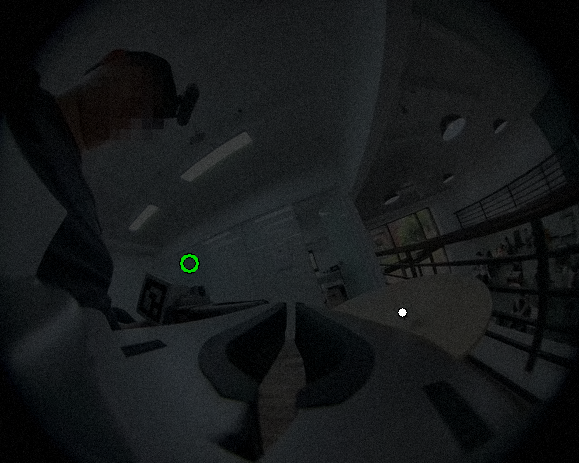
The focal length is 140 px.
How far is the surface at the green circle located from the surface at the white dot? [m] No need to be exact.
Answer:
Around 3.6 meters.
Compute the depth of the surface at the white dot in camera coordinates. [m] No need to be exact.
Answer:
It's roughly 0.4 meters from the lens.
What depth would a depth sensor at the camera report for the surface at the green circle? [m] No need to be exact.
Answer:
2.7 meters or so.
